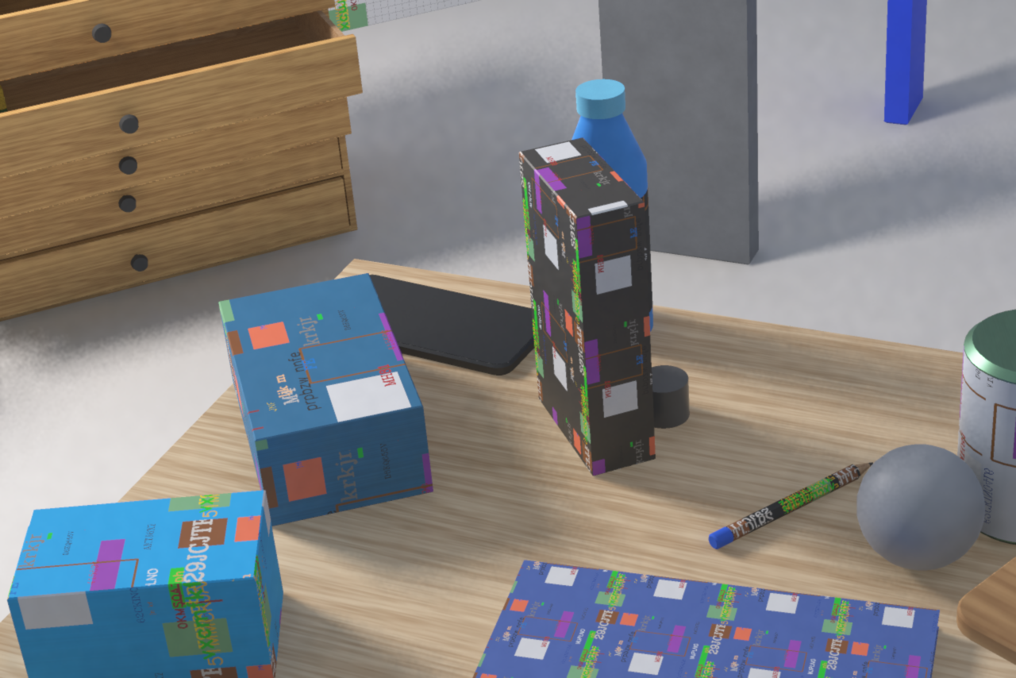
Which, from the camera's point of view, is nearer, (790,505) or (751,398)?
(790,505)

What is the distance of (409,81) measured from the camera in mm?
3661

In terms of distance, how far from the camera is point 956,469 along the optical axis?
3.248 ft

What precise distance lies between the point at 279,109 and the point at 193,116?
0.128 m

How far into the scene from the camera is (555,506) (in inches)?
42.99

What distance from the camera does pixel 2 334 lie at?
116.46 inches

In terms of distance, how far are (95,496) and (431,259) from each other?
2.413 feet

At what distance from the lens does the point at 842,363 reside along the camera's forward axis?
1196 mm

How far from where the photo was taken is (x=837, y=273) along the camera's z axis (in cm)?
292.3

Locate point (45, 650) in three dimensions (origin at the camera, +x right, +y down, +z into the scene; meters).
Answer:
(-0.233, 0.157, 0.963)

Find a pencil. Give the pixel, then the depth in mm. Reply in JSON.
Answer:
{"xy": [787, 505], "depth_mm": 1064}

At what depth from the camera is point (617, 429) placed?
1.103m

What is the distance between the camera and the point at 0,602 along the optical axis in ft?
7.848

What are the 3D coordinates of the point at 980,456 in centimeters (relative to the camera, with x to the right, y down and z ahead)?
(25.1, 6.3, 101.3)

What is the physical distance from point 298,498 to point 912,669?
361 mm

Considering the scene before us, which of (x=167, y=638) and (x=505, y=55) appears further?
(x=505, y=55)

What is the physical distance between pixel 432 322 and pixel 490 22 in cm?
269.5
